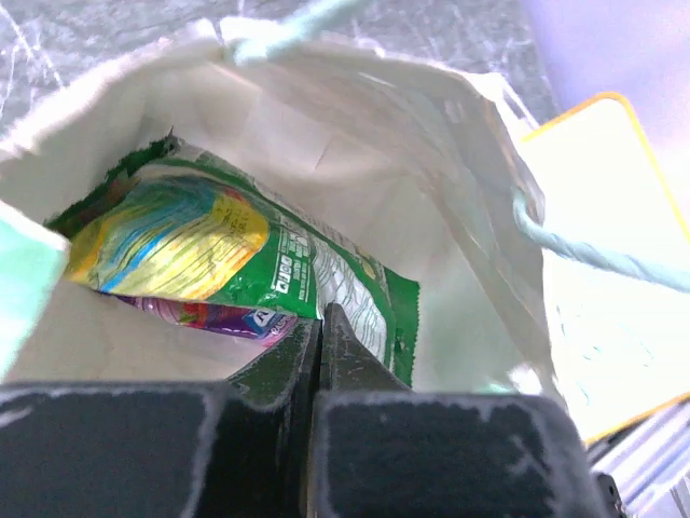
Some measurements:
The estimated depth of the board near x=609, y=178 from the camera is 375 millimeters.
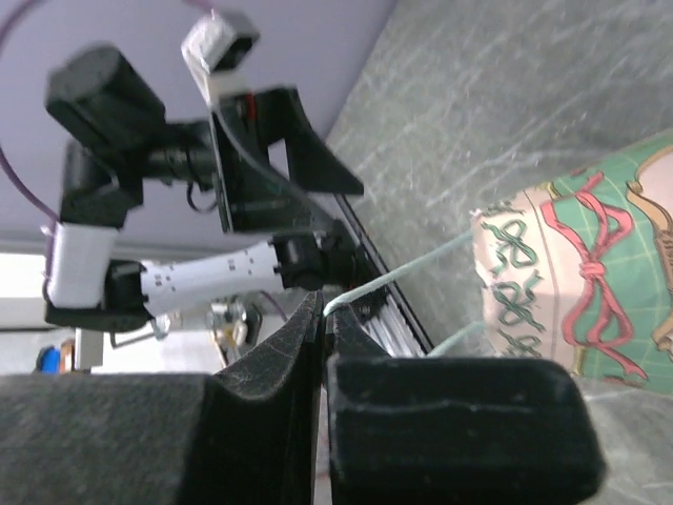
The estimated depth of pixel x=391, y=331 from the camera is 630 millimeters.
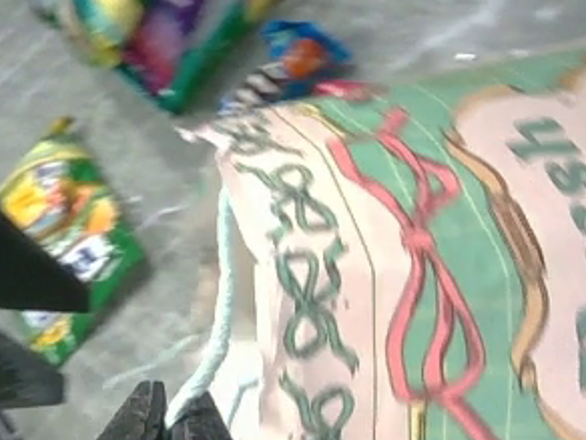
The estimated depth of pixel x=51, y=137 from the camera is 635 millimeters.
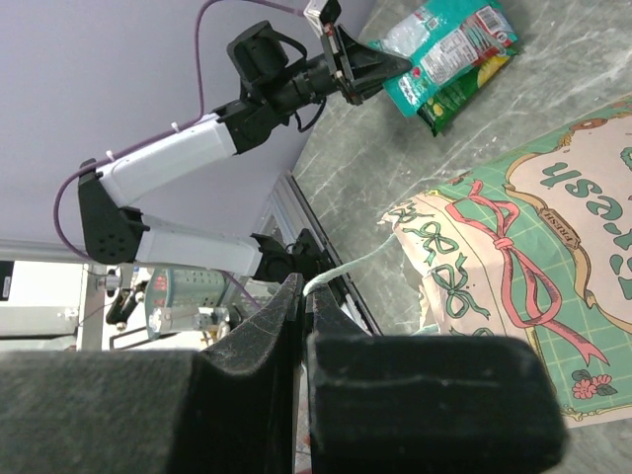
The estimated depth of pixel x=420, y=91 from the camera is 510 millimeters.
